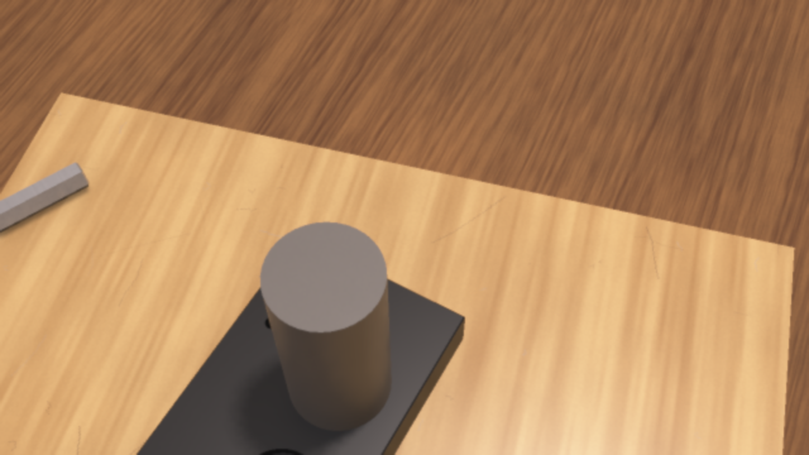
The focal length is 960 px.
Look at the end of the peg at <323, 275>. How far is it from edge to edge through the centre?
0.029 meters.
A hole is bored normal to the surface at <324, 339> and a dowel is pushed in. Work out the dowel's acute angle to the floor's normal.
90 degrees.
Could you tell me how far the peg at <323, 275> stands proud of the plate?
0.061 meters.
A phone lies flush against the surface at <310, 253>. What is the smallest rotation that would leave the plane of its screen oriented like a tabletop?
0 degrees.
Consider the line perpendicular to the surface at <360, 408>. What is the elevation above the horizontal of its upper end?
0 degrees.
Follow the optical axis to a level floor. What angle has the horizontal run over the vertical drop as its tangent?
33 degrees.
